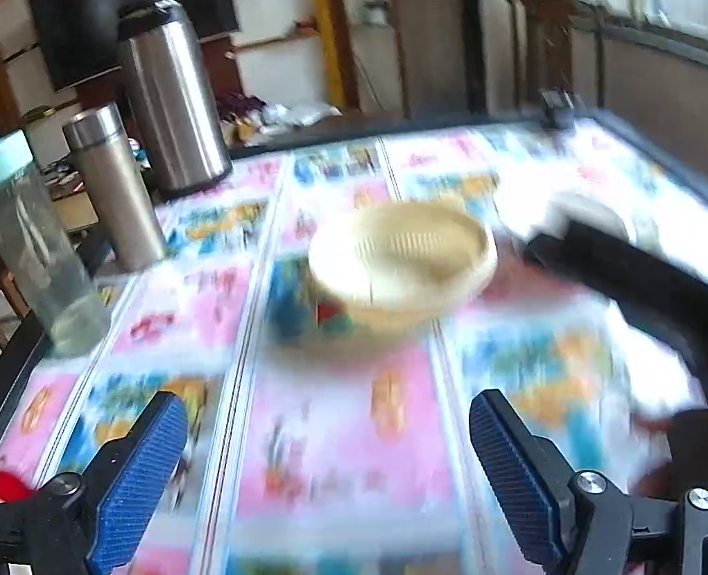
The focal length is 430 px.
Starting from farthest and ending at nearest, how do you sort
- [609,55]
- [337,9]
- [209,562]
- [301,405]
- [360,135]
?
1. [337,9]
2. [609,55]
3. [360,135]
4. [301,405]
5. [209,562]

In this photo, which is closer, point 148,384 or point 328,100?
point 148,384

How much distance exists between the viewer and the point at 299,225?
46.5cm

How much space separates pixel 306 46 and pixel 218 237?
2.079 meters

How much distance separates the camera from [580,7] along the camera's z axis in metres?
1.293

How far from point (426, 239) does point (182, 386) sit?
0.785 ft

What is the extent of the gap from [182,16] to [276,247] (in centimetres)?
36.3

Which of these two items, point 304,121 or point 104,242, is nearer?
point 104,242

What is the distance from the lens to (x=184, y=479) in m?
0.236

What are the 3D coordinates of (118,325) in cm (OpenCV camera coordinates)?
(-22.5, 3.8, 36.7)

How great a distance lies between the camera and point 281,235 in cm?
45.5

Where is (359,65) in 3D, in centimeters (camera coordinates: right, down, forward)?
(4.5, -121.4, 212.3)

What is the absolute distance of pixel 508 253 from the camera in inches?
14.64

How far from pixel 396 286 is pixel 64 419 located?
0.300 m

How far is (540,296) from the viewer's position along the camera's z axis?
1.063ft

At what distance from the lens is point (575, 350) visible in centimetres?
27.6

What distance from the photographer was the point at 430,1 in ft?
6.084

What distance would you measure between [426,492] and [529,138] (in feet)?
1.853

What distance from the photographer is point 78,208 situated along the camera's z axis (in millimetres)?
2076

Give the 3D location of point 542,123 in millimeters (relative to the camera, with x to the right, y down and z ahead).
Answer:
(320, -272, 632)

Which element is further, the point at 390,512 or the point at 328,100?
the point at 328,100

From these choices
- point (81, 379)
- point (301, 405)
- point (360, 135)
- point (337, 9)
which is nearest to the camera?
point (301, 405)

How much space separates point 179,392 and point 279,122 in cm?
210.7
